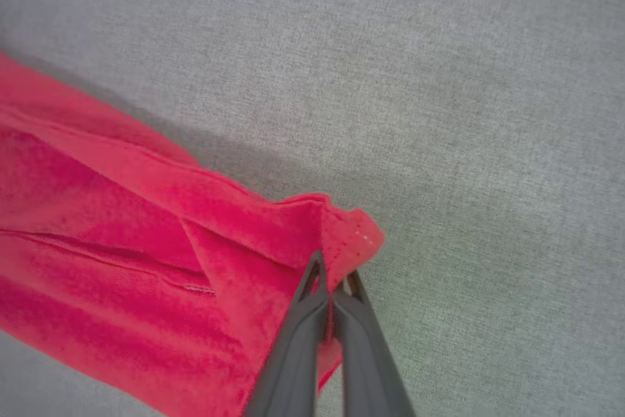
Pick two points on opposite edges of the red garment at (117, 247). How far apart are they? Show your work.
Actual span ≈ 14.0 cm
Opposite edges: (65, 363), (167, 140)
Span in the image = sqrt((167 - 65)^2 + (363 - 140)^2) = 245 px
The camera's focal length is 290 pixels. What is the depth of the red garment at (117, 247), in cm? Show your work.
Distance from the camera = focal length * actual span / span in the image = 290 * 14.0 / 245 = 16.6 cm
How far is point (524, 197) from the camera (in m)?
0.144
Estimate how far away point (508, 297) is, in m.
0.142
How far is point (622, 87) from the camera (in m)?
0.146
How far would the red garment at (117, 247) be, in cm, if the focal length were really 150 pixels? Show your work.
Distance from the camera = focal length * actual span / span in the image = 150 * 14.0 / 245 = 8.6 cm
